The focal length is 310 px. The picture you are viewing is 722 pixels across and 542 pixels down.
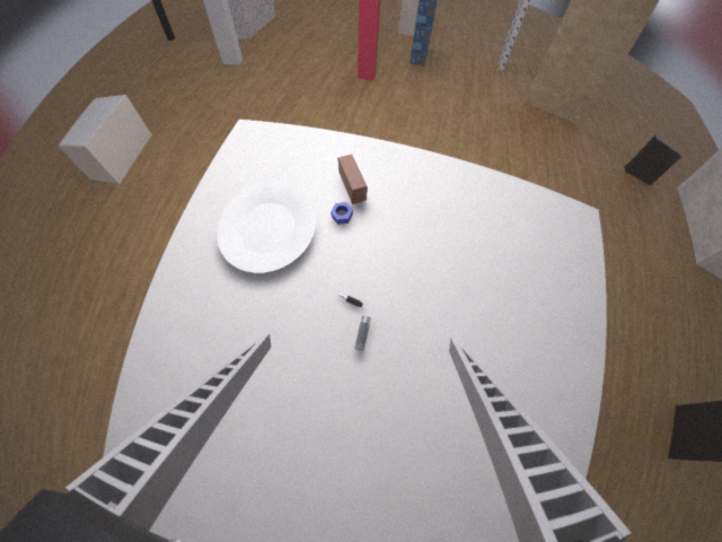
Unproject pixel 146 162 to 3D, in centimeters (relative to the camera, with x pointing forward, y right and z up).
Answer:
(148.7, -129.6, 65.6)

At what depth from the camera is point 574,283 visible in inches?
18.95

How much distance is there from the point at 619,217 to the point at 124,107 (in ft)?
9.88

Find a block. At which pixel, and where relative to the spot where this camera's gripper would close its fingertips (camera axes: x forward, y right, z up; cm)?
(352, 178), offset (34.3, -1.3, 18.6)

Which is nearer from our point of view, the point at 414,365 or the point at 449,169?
the point at 414,365

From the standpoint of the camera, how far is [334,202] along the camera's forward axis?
1.722ft

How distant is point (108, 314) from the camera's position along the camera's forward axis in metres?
1.16

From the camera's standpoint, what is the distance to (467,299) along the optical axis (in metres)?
0.47

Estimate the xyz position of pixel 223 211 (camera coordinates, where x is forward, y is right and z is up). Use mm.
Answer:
(497, -237, 103)

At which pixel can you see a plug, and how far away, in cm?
[352, 300], 45.5 cm

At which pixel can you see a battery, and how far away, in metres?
(362, 333), 0.433 metres

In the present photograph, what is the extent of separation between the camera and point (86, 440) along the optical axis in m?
0.93

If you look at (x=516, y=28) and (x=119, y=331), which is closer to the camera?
(x=119, y=331)

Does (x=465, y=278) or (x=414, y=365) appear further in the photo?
(x=465, y=278)

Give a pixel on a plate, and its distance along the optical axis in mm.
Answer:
(266, 227), 501 mm

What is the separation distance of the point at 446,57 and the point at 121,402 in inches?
101.31

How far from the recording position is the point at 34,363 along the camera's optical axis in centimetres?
102.6

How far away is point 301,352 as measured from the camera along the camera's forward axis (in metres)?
0.43

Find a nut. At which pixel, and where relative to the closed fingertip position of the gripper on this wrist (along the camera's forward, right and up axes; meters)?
(342, 208), offset (0.363, -0.030, 0.140)

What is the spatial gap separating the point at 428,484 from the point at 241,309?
1.260 ft

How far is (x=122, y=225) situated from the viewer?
1333 mm

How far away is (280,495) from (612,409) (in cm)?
152.5
